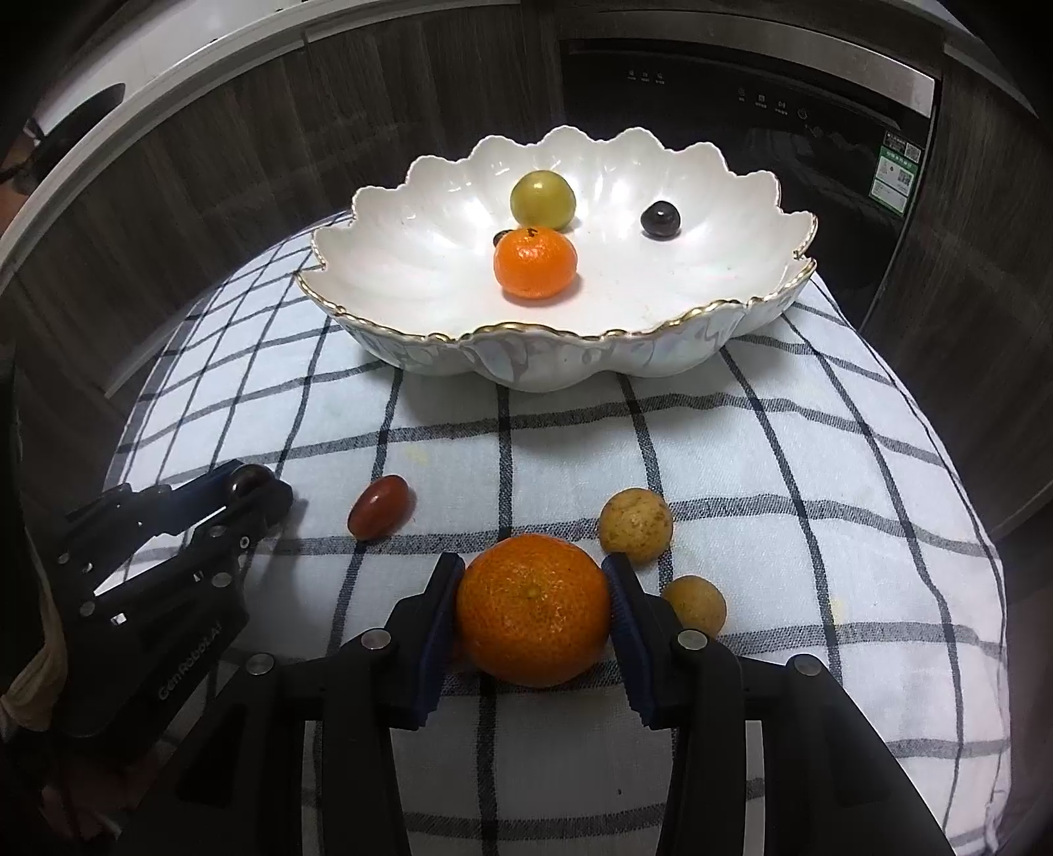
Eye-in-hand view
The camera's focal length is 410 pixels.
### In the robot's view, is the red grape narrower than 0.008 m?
no

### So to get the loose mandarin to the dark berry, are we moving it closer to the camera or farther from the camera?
farther

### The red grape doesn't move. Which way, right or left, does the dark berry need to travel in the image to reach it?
left

